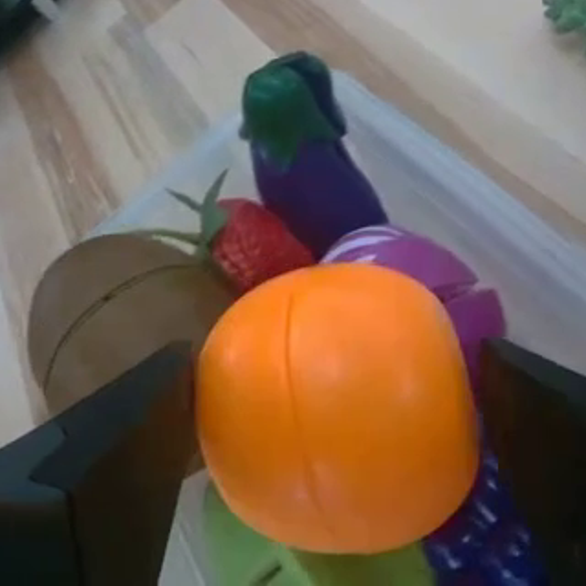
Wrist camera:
### I want the one farther from the camera, the toy orange or the strawberry. Tell me briefly.
That would be the strawberry.

### How wide is the toy orange, for grasping purposes? Tell me briefly.
I'd say 0.05 metres.

### For the log: distance between the strawberry at x=244, y=240 and the toy orange at x=337, y=423? Tell me briefly.
Around 0.07 metres.

